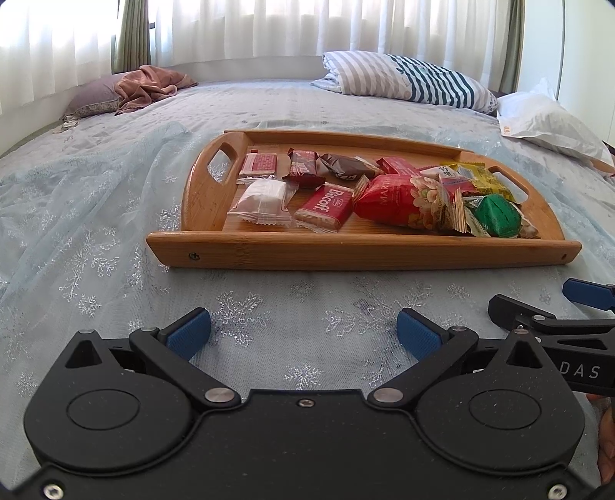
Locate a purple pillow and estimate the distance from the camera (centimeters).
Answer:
(95, 98), 78.6 centimeters

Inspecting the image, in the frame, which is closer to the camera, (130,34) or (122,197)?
(122,197)

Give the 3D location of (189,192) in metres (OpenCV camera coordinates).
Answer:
(-0.084, -0.036, 0.192)

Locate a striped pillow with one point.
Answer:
[404, 80]

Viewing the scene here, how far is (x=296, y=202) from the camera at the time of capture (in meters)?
0.236

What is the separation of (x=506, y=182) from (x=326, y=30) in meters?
1.435

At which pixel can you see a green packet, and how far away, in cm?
[497,220], 20.2 cm

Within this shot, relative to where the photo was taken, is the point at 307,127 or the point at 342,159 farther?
the point at 307,127

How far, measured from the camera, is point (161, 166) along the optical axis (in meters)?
0.291

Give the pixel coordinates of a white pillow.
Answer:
(549, 123)

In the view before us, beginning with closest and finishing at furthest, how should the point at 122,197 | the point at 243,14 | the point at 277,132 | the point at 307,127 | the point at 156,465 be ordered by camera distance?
1. the point at 156,465
2. the point at 122,197
3. the point at 277,132
4. the point at 307,127
5. the point at 243,14

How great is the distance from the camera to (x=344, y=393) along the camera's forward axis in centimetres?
6.2

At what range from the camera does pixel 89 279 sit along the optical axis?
152 mm

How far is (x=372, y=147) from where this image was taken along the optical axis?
373mm

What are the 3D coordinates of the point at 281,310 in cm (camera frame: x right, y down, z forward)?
(-1.3, 3.7, 15.3)

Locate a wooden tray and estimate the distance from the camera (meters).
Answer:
(361, 254), 0.172 meters

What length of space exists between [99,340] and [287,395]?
66 mm

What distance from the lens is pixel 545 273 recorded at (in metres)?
0.184

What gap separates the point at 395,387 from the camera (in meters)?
0.062

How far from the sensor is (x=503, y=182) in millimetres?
302

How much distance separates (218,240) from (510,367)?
0.154 meters

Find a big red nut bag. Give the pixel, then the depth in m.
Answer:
(404,200), 0.194 m

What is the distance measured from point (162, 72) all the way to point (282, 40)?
659 mm
